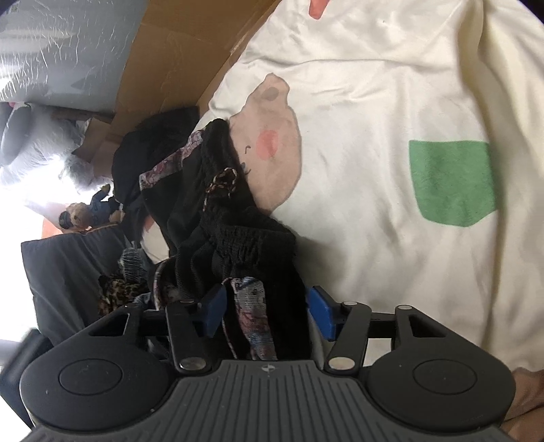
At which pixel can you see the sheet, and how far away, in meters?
(374, 101), 0.157 meters

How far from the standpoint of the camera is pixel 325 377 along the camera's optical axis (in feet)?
0.170

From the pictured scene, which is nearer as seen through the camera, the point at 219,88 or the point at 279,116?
the point at 279,116

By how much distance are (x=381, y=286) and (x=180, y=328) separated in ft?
0.432

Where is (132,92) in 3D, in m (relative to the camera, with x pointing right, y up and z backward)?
(-0.358, 0.360, -0.525)

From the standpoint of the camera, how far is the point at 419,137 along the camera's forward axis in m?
0.126

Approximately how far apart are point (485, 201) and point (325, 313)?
0.101 metres

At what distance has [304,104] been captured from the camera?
0.225 m

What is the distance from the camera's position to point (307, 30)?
8.86 inches

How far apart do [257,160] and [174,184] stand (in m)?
0.244

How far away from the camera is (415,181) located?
0.435 ft

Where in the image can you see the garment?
(237, 238)

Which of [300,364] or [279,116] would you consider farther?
[279,116]

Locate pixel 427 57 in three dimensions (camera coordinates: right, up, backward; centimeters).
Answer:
(10.6, 11.4, -11.4)

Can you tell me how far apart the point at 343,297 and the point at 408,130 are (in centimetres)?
12.6

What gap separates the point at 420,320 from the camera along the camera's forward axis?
7.4 cm

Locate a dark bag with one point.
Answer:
(61, 272)

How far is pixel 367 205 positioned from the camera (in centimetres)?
16.7

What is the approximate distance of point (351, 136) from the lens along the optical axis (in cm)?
17.9

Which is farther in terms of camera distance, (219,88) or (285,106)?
(219,88)
